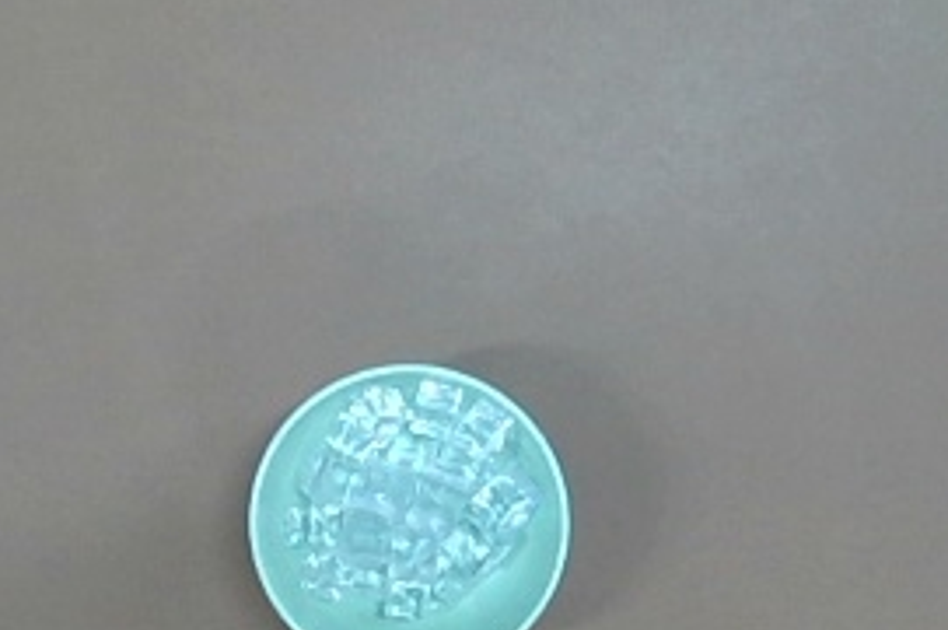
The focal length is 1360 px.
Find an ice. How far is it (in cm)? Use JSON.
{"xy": [404, 505], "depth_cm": 59.7}
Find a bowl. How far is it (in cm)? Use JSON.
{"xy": [295, 582], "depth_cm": 59.3}
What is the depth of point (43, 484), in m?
0.62
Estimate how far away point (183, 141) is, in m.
0.60
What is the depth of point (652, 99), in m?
0.60
